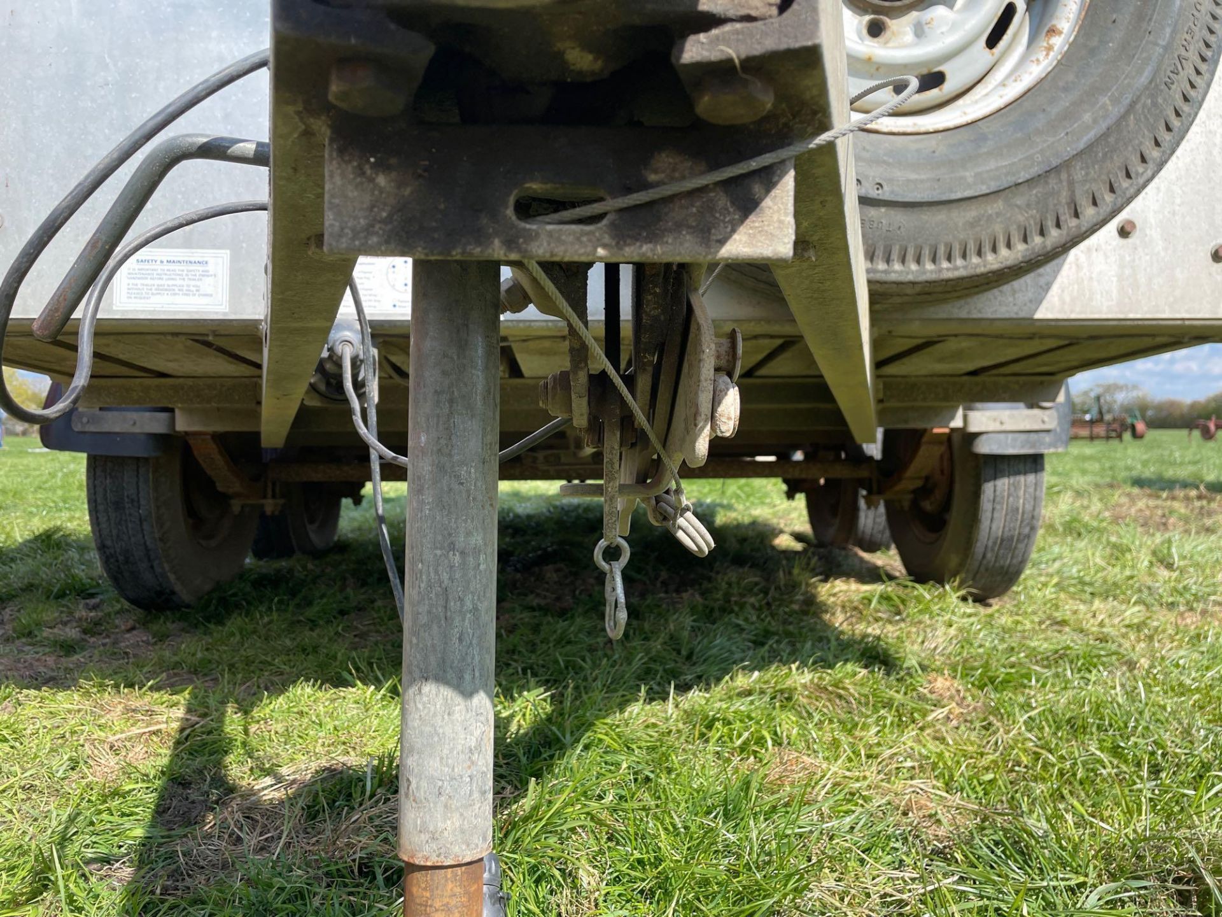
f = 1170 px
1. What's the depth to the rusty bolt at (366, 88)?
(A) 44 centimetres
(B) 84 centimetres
(A) 44 centimetres
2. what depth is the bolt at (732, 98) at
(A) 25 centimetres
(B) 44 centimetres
(B) 44 centimetres
